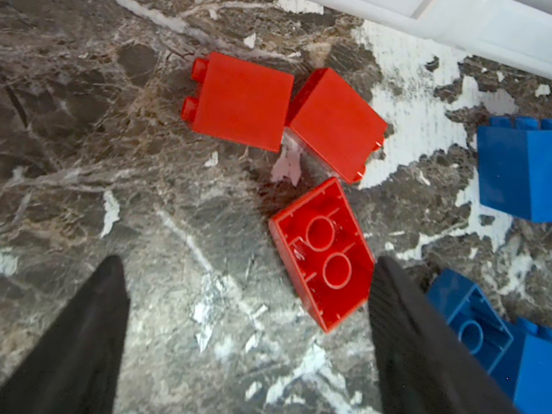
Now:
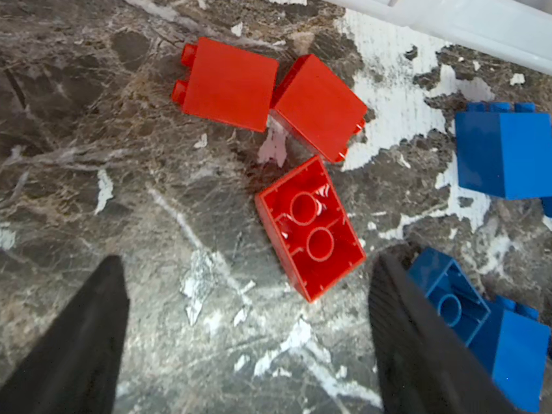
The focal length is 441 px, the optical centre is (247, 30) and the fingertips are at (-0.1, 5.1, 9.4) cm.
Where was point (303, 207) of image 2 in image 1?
[319, 232]
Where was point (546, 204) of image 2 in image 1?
out of view
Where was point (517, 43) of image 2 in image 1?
[546, 57]
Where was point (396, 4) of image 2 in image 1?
[420, 16]
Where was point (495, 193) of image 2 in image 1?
[519, 214]
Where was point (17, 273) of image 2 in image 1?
[20, 300]
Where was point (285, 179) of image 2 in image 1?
[301, 203]
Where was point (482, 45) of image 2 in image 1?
[508, 58]
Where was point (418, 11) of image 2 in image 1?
[444, 24]
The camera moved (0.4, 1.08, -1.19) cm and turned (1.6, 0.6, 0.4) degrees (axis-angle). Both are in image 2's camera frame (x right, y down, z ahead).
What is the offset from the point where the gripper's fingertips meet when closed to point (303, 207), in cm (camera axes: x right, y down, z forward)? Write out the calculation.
Same point in image 1: (319, 232)
Lens distortion: small
Without the rotation = (319, 232) rotated by (-1.6, -0.6, -0.4) degrees = (317, 246)
Parallax in y = 246 − 207 = 39 px
Pixels from centre = 246 − 30 = 216 px
Depth = (focal length × move down − pixels from centre × move ahead) / parallax = (441 × 1.08 − 216 × (-1.19)) / 39 = (476.28 − (-257.04)) / 39 = 733.32 / 39 = 18.8 cm
Right of the camera ≈ 2.4 cm
Down from the camera ≈ 7.1 cm
From the fingertips = (right, down, depth) − fingertips = (2.4, 7.1, 18.8) − (-0.1, 5.1, 9.4) = (2.5, 2.0, 9.4) cm
If I closed now, would that point be between the fingertips? no
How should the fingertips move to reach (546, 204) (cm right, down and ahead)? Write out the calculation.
Same point in image 1: out of view, so can't triangulate
Estimated depth ≈ 25.4 cm
Right of the camera ≈ 17.4 cm
Down from the camera ≈ 9.4 cm
From the fingertips = (right, down, depth) − fingertips = (17.4, 9.4, 25.4) − (-0.1, 5.1, 9.4) = (17.5, 4.3, 16.0) cm
If I closed now, would that point be between the fingertips? no
